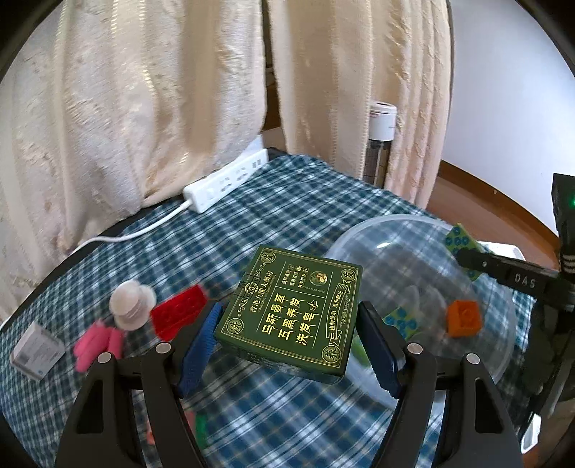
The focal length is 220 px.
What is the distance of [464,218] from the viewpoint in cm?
141.0

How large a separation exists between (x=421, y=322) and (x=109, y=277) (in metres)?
0.40

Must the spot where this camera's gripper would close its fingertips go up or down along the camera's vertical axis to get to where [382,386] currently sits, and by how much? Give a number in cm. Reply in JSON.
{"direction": "down", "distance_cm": 2.3}

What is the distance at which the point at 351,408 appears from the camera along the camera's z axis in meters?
0.14

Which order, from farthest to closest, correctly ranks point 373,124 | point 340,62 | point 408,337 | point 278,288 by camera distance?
1. point 373,124
2. point 340,62
3. point 408,337
4. point 278,288

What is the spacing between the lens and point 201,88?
0.896 feet

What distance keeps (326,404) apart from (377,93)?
2.813ft

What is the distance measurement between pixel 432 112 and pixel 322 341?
1.31m

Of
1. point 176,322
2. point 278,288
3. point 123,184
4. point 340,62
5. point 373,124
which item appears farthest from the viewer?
point 373,124

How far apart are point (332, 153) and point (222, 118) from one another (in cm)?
31.5

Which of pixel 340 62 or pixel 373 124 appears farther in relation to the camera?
pixel 373 124

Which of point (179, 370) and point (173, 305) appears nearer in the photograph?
point (179, 370)

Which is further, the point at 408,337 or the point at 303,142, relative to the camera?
the point at 303,142

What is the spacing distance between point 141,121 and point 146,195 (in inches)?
5.29

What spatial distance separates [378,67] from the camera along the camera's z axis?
533 millimetres

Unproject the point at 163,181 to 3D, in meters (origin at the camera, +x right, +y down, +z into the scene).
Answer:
(-0.225, -0.113, 0.343)

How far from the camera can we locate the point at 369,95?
0.38 metres

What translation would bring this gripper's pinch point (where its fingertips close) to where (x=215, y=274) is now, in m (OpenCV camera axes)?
(-0.085, 0.000, 0.114)

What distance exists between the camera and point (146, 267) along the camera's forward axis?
0.26 metres

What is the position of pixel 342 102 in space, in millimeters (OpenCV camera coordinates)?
(120, -314, 409)

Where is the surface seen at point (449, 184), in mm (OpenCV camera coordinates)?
(1665, -625, 1801)

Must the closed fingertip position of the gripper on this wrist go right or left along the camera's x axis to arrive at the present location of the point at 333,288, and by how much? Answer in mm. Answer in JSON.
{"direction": "right", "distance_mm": 23}

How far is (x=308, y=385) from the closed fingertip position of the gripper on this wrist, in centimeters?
8.5

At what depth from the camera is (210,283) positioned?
236 mm

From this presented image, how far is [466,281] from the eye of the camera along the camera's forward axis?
0.672 feet

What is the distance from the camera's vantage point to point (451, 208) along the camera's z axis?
4.951 ft
